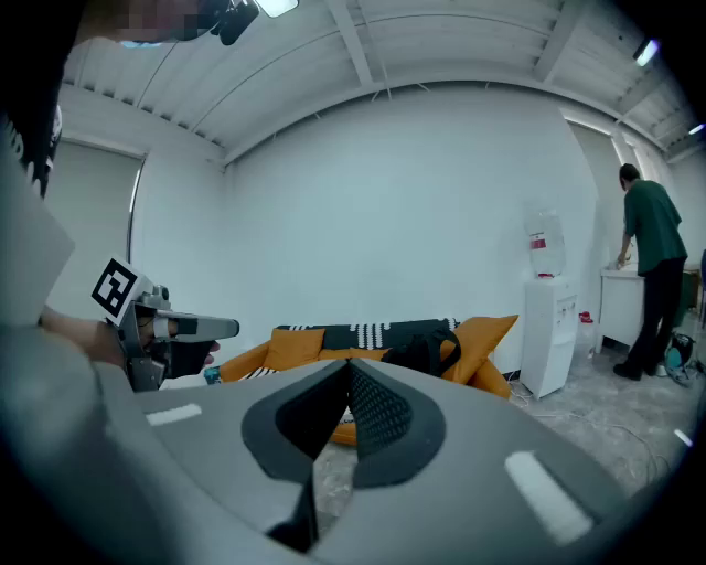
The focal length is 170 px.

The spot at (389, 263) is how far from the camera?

Approximately 1.40 m.

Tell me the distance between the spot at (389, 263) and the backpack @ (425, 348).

0.76 m or so.

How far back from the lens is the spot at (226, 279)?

1.95 m from the camera.

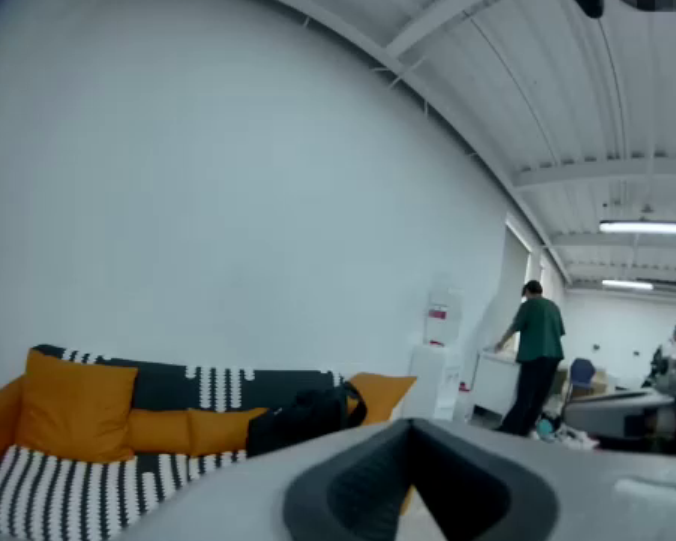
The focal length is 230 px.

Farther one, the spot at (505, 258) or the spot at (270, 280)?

The spot at (505, 258) sits farther back.

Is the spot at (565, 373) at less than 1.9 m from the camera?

no

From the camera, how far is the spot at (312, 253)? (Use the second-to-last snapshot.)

It's about 1.62 m away.

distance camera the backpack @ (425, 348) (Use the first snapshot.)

Maybe 0.85 m.

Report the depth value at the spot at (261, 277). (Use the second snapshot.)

Around 1.31 m.

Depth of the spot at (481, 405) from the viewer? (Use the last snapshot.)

Roughly 1.99 m.

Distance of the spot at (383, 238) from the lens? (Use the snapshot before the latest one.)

I'd estimate 1.42 m.

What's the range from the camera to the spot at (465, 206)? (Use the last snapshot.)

2.21 m, roughly.

